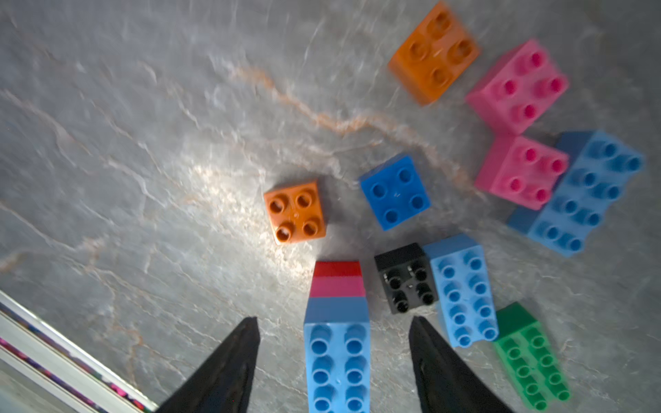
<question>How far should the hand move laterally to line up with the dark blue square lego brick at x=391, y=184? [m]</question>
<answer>Maybe 0.032 m to the right.</answer>
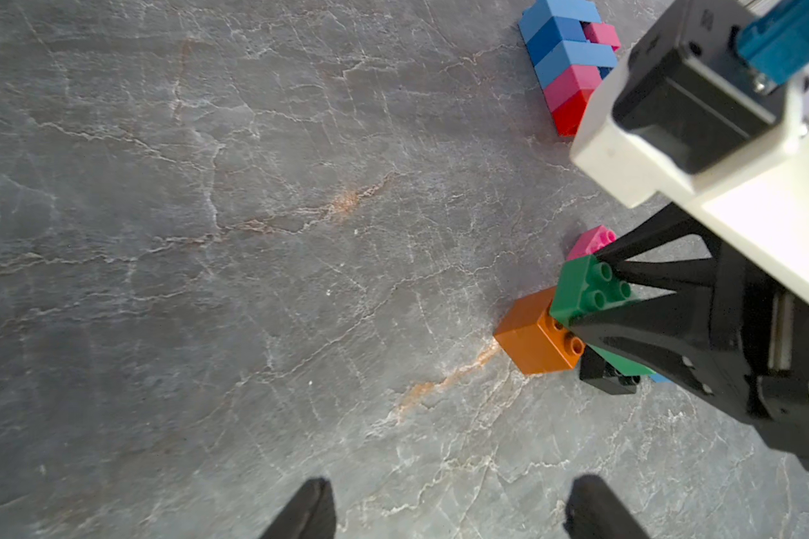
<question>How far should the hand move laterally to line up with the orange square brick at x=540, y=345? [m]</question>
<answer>Maybe 0.052 m to the right.</answer>
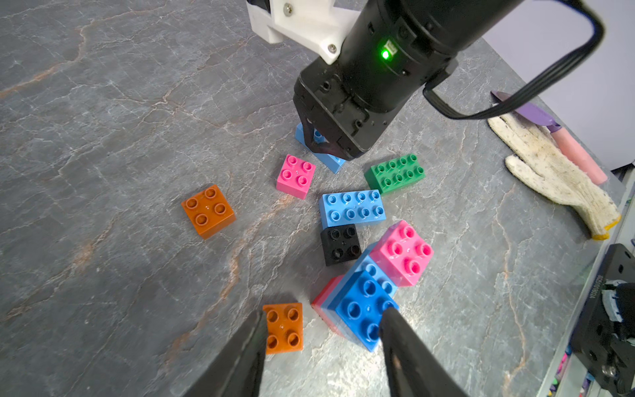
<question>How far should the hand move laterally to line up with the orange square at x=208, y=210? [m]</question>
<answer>Maybe 0.097 m to the left.</answer>
